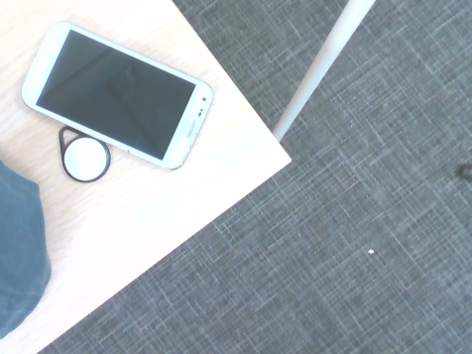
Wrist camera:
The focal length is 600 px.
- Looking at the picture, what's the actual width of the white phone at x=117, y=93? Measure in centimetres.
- 6.7 cm
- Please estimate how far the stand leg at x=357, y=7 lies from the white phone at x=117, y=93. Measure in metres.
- 0.332 m
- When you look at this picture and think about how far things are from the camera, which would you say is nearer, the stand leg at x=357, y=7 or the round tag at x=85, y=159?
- the round tag
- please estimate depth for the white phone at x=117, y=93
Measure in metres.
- 0.431 m
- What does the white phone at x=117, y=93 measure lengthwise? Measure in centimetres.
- 12.7 cm
